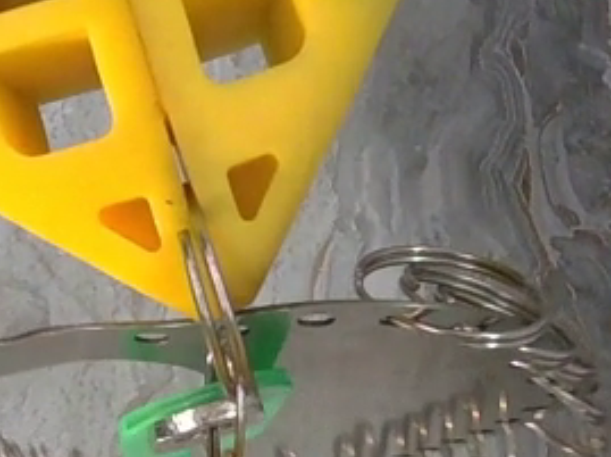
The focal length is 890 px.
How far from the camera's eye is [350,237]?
0.314m

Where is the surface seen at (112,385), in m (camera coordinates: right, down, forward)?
(-0.063, 0.051, 0.283)

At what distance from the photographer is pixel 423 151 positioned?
33.0 centimetres

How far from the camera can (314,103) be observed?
0.279 feet

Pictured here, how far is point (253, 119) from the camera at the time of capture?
0.274ft

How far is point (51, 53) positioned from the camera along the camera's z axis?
0.079 metres

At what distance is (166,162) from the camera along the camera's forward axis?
0.083 m

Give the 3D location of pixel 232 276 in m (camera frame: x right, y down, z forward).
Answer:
(-0.008, 0.005, 0.091)

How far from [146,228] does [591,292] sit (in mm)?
258

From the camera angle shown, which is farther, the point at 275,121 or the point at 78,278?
the point at 78,278

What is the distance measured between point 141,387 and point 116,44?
221 millimetres

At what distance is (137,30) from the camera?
78 millimetres

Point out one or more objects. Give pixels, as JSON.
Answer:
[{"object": "small split ring", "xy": [216, 317]}, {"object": "green-and-white key", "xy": [178, 428]}]

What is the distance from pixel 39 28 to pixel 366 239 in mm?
245

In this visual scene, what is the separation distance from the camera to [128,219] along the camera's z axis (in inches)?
3.45
